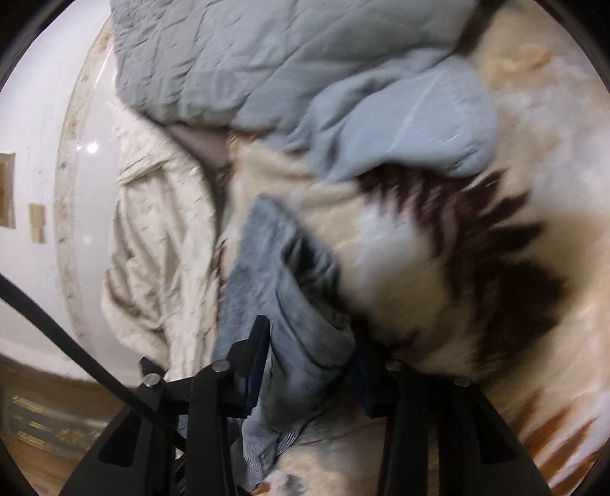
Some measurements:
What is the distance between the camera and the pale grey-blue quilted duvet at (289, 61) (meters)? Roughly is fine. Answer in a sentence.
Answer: The estimated depth of the pale grey-blue quilted duvet at (289, 61) from the camera is 0.10 meters.
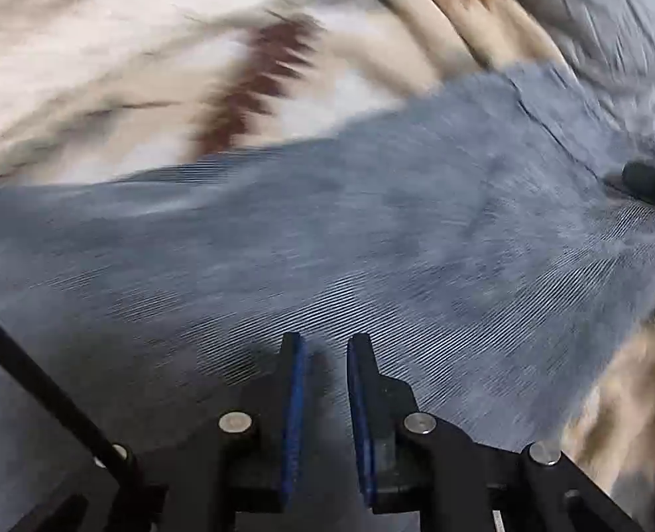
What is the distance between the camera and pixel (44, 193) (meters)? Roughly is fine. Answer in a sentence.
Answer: The estimated depth of pixel (44, 193) from the camera is 0.17 meters.
